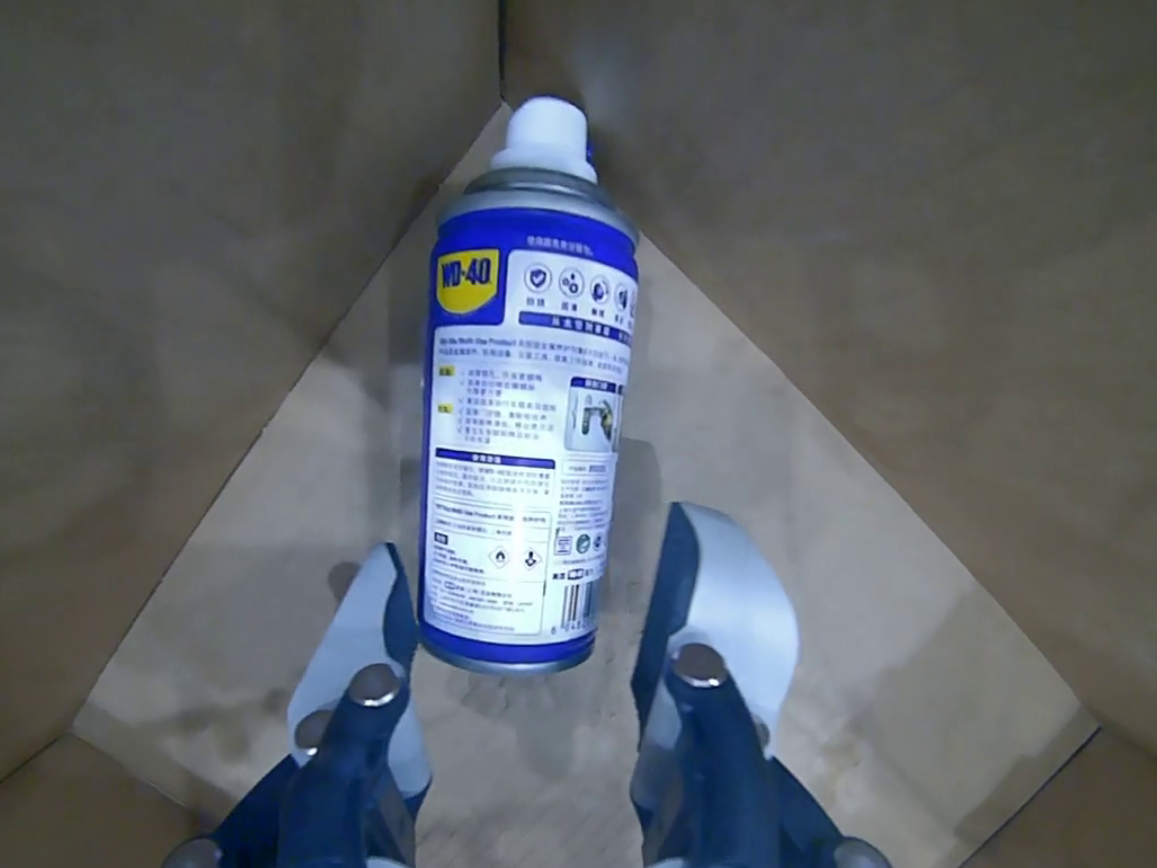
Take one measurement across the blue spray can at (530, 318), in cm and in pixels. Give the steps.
Physical size ≈ 12.7 cm
Edges: (510, 673), (544, 98)
Size in the image = √((544 − 510)² + (673 − 98)²) = 576 px
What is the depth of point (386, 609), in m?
0.107
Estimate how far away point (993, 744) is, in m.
0.202
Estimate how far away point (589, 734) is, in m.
0.186
